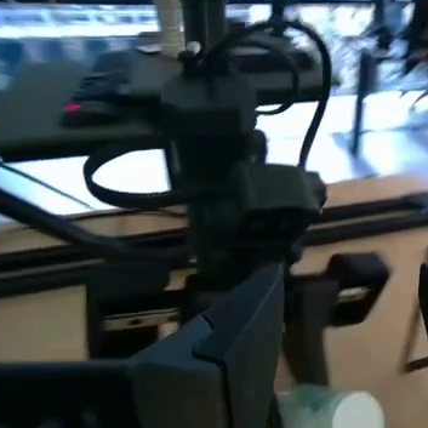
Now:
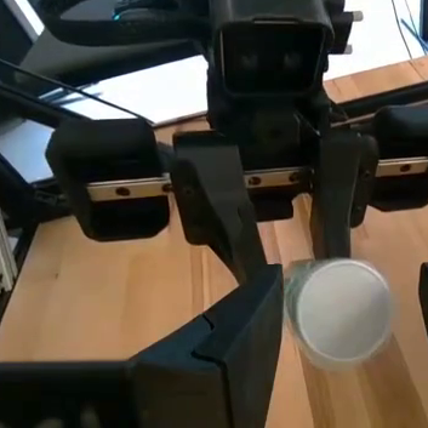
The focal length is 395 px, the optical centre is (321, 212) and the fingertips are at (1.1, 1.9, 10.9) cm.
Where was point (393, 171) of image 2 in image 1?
[344, 299]
